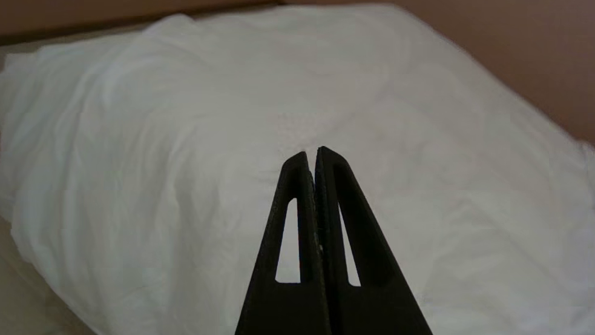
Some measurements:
What is the depth value of point <243, 48> (metres)? No need to be exact. Answer in JSON.
=> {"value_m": 0.85}
If I'm looking through this camera, how far away is point <588, 88> (metres)? No need to be exact. Answer in JSON.
=> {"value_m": 2.27}
Along the viewing direction, how far away is point <442, 171> (metres)? No need to be exact. Answer in JSON.
=> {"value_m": 0.91}
How far does point <32, 272> lie from the point of view of this shot (metres)? No need to be exact. Answer in JSON.
=> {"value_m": 0.88}
What's the distance from my viewpoint to point <87, 292> (metres)? No need to be exact. Answer in JSON.
=> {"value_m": 0.65}
